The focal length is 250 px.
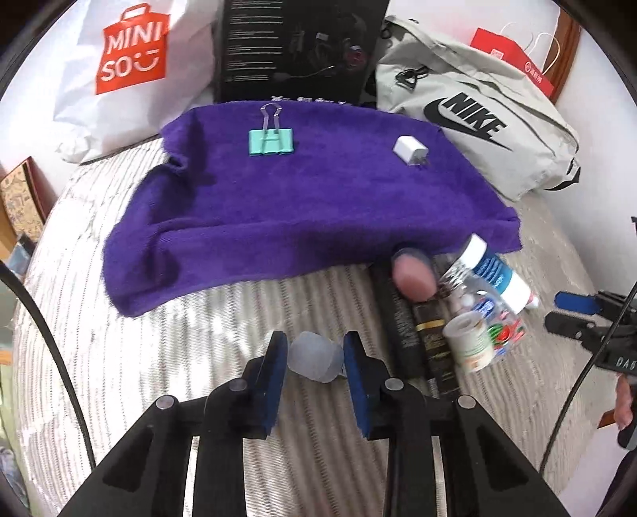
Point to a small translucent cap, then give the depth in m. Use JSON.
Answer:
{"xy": [315, 356], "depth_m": 0.121}

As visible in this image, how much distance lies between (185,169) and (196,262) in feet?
0.258

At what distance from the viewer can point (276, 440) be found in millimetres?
106

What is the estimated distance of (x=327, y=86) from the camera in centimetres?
27.1

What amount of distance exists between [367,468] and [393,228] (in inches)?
5.71

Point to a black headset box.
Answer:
(299, 48)

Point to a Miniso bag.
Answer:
(120,68)

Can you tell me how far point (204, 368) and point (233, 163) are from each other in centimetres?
17.7

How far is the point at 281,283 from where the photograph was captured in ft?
0.508

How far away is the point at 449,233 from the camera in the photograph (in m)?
0.163

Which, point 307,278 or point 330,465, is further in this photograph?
point 307,278

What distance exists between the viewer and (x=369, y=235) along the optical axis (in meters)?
0.147

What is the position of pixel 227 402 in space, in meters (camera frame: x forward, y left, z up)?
(0.065, 0.027, -0.039)

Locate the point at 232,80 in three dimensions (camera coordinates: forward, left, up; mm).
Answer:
(232, 109, 257)

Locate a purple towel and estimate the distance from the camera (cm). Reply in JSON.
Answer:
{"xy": [303, 199], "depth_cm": 19.0}

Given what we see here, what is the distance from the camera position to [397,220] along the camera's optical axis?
147 millimetres

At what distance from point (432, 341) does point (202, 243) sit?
0.149 meters

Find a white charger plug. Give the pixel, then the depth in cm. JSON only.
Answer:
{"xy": [410, 151], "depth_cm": 23.8}

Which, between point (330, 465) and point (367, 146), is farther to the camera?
point (367, 146)

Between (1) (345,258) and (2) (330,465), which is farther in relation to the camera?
(1) (345,258)

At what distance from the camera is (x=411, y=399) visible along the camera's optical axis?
0.217 feet

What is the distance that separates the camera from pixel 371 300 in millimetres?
158

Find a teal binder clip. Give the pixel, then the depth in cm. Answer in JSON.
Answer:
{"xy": [272, 140], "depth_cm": 21.1}
